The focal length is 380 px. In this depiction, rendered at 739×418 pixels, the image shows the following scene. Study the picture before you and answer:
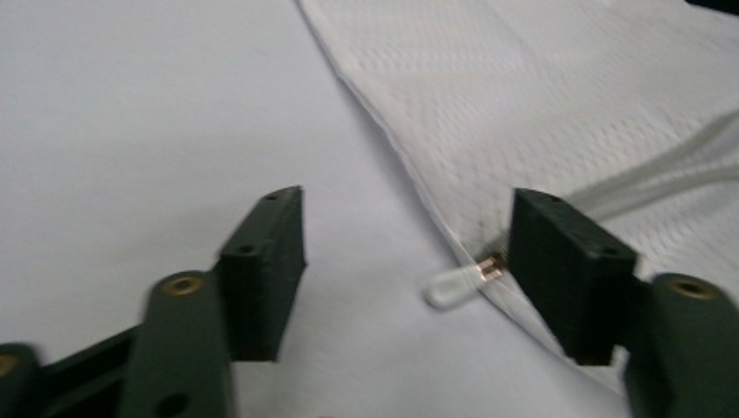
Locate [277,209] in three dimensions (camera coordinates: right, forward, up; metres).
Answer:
(-0.021, 0.087, 0.000)

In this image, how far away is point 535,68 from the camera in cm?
27.2

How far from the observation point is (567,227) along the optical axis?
0.081 metres

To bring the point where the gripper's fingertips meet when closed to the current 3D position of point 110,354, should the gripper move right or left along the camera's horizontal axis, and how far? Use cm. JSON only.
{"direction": "left", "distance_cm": 5.5}

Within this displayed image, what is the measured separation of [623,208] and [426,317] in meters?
0.145

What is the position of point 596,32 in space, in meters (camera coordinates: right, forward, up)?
(0.203, 0.335, 0.158)

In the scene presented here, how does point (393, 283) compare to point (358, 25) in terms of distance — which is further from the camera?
point (358, 25)

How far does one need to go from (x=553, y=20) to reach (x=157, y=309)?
37.2 cm

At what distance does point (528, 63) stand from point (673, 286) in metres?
0.245

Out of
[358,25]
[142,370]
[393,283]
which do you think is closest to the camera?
[142,370]

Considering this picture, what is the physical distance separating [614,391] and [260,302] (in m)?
0.155

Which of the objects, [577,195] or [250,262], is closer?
[250,262]

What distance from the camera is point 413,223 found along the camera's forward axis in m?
0.171

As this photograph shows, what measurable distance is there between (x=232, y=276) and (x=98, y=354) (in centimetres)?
2.5

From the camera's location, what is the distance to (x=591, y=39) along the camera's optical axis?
325 millimetres

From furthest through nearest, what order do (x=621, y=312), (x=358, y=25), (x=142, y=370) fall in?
1. (x=358, y=25)
2. (x=621, y=312)
3. (x=142, y=370)

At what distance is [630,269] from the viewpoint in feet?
0.230

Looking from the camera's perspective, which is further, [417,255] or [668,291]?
[417,255]

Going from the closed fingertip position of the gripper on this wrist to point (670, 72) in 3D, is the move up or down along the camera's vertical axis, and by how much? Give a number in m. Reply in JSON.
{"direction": "up", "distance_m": 0.124}

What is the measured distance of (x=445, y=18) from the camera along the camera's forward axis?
27.4cm

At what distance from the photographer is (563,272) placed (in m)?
0.080

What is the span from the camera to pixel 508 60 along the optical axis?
0.268 m

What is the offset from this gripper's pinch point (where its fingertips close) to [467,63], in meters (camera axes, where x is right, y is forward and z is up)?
(0.056, 0.140, 0.099)

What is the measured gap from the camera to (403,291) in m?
0.152

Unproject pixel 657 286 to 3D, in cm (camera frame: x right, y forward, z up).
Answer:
(5.2, 6.7, -1.4)

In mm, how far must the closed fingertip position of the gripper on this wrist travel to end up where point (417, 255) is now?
55

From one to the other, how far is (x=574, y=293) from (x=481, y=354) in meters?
0.082
